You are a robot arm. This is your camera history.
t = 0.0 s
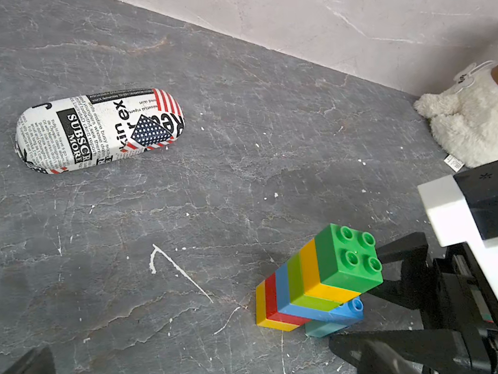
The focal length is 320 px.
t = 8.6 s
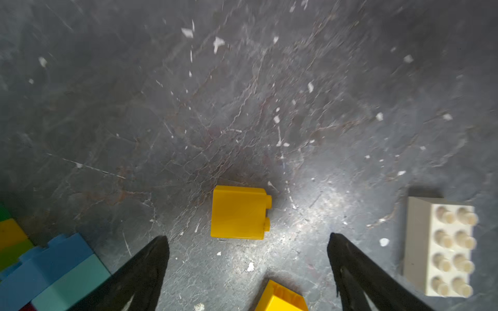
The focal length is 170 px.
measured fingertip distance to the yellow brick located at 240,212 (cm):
2.7
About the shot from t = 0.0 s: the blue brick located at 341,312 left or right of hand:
right
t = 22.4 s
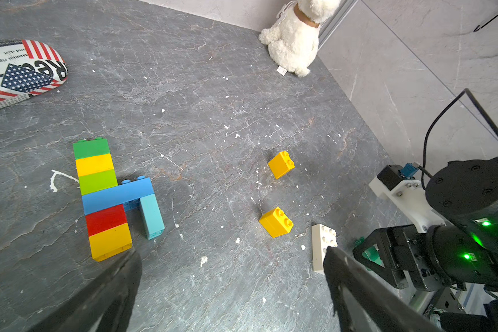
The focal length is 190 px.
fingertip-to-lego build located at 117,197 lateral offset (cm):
11.9 to the left
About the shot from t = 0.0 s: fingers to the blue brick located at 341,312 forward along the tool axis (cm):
11.2
